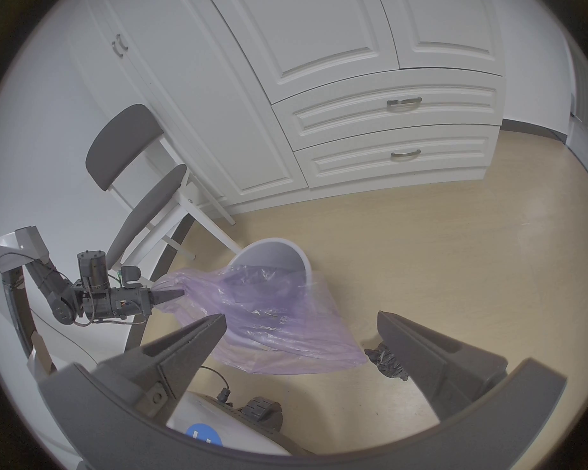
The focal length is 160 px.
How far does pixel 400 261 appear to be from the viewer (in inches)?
17.77

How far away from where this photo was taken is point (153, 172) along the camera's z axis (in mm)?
744

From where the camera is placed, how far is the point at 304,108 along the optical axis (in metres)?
0.43

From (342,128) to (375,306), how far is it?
0.56m

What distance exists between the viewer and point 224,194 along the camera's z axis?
2.733ft

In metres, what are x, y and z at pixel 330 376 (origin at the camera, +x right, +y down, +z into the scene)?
(0.094, 0.372, 0.347)

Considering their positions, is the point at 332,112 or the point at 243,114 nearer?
the point at 332,112

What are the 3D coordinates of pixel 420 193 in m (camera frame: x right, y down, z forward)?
(0.506, -0.164, 0.547)

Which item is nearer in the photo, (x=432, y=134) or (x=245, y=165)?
(x=432, y=134)

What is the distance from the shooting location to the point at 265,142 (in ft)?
1.84

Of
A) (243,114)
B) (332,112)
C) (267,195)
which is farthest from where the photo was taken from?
(267,195)

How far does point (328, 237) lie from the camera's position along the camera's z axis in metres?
0.62

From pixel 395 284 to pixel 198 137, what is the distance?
2.919 feet

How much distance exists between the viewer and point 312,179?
66.8 cm

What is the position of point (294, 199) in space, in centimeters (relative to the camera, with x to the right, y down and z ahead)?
(0.1, -17.4, 79.3)

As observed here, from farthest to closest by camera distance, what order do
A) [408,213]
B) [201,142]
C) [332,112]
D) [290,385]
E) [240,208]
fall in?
[240,208] → [201,142] → [408,213] → [332,112] → [290,385]

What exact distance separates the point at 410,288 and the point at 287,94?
0.68m

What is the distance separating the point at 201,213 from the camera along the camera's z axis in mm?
454

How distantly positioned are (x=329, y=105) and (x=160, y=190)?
57.1cm

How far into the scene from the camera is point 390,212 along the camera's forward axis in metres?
0.56

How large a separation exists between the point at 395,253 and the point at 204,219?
1.975 ft

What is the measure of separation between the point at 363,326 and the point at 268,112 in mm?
709

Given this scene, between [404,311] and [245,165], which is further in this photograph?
[245,165]
